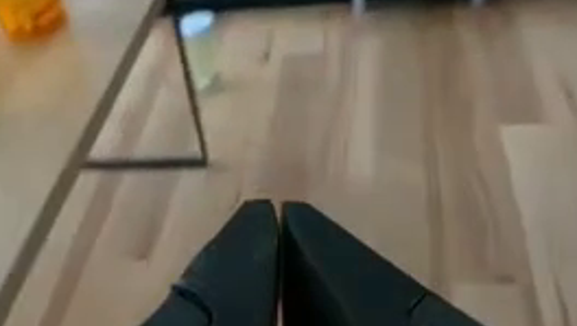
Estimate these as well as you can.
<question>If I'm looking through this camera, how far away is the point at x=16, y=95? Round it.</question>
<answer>The camera is 33 centimeters from the point at x=16, y=95.</answer>
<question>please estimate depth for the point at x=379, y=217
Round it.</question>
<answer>That's 45 centimeters.</answer>
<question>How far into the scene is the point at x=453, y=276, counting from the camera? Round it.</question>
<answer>The camera is 41 centimeters from the point at x=453, y=276.</answer>
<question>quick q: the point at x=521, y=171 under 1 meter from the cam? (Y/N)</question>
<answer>Y</answer>
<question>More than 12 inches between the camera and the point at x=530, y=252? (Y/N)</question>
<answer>Y</answer>
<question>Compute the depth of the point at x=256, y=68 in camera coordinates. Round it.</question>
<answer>Somewhere near 60 centimeters.</answer>
